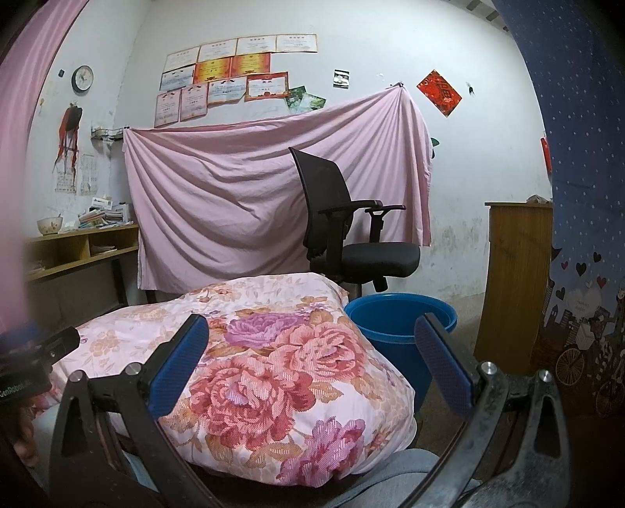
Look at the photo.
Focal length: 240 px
<question>Tell me the distance from the camera to the spot at (229, 88).</question>
<answer>Depth: 4.1 ft.</answer>
<question>Tell me the distance from the camera to the spot at (300, 287).</question>
<answer>Depth: 1.8 ft.</answer>
<question>Tell me the distance from the camera to the spot at (425, 102).</question>
<answer>Depth: 4.4 ft.</answer>
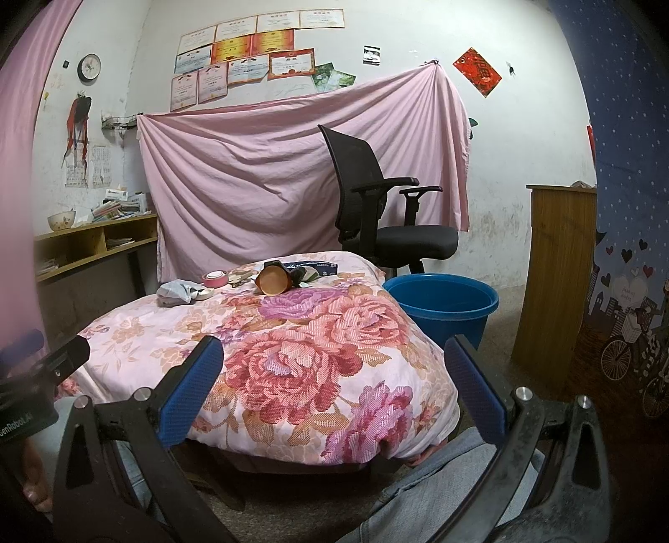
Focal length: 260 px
<question>Tell me the distance from the camera to the spot at (182, 327).</question>
<answer>Depth: 1.1 ft.</answer>
<question>Tell me the distance from the camera to the spot at (277, 220).</question>
<answer>Depth: 4.3 ft.</answer>
<question>Tell me the distance from the camera to the spot at (459, 361).</question>
<answer>Depth: 0.3 ft.</answer>
